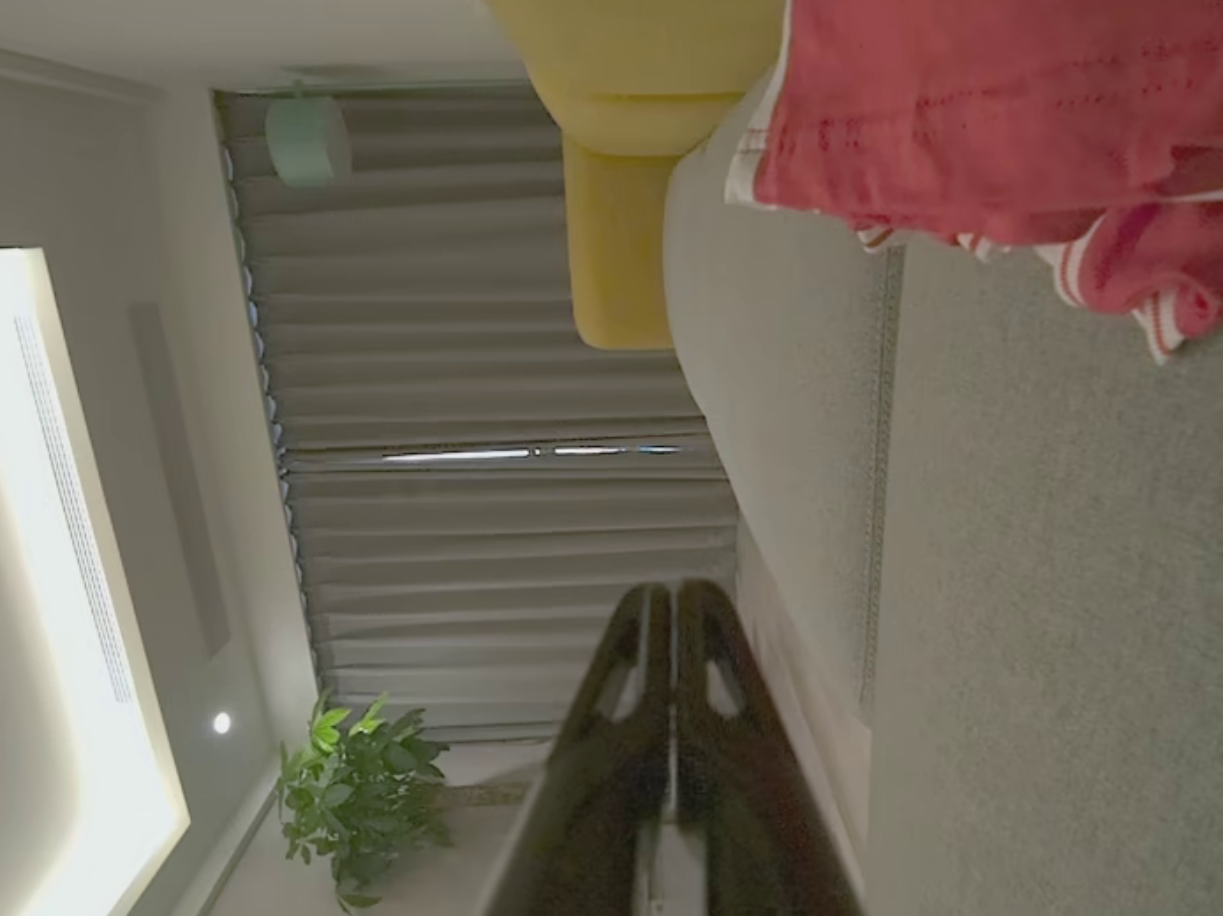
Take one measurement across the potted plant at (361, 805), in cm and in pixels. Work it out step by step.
Physical size ≈ 75.9 cm
Edge pixels: (360, 711), (364, 907)
Size in the image = √((364 − 360)² + (907 − 711)²) = 196 px
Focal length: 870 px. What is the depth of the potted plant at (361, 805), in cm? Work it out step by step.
Distance = focal length × physical size / size in the image = 870 × 75.9 / 196 = 336.9 cm
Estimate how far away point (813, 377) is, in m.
0.632
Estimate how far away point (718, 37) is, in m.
0.938
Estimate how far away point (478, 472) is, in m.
3.821
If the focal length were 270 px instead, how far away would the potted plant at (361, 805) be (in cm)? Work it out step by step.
Distance = focal length × physical size / size in the image = 270 × 75.9 / 196 = 104.6 cm
